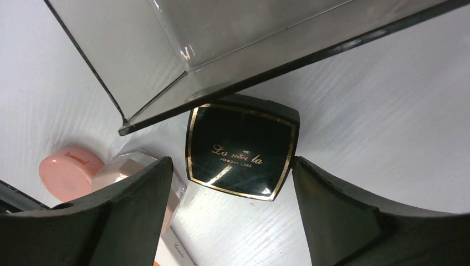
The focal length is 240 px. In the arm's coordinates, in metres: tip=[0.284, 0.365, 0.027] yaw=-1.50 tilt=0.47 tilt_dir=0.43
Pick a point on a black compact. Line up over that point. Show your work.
Black compact: pixel (242, 135)
Going straight down, the gripper lands at: (231, 160)
Error right in the picture ≈ 0.006 m
Error up in the picture ≈ 0.019 m
Picture right, in the arm's axes = (cos(yaw), sin(yaw)) = (cos(-1.50), sin(-1.50)) = (0.071, -0.997)
Picture up, in the arm's axes = (-sin(yaw), cos(yaw)) = (0.997, 0.071)
Move = error right * picture right + error up * picture up = 0.006 * (0.071, -0.997) + 0.019 * (0.997, 0.071) = (0.019, -0.005) m
New position = tip + move = (0.284, 0.365) + (0.019, -0.005) = (0.303, 0.360) m
Length of the move = sqrt(0.019^2 + (-0.005)^2) = 0.01965 m
Lined up to begin with (within 0.02 m)? 0.01965 < 0.02, so yes
